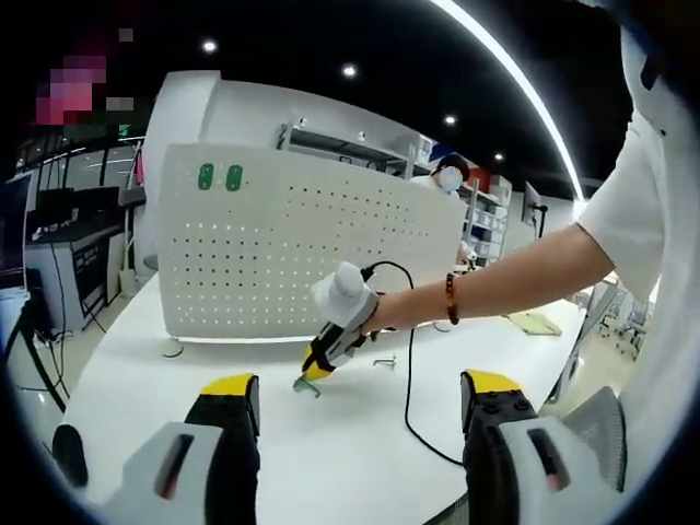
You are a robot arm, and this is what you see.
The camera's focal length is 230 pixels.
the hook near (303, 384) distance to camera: 34.8 cm
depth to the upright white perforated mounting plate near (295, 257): 42.4 cm
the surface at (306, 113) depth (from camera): 244.1 cm
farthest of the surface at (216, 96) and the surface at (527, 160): the surface at (527, 160)
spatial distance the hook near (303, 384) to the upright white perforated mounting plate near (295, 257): 23.0 cm
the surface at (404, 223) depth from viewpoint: 51.2 cm
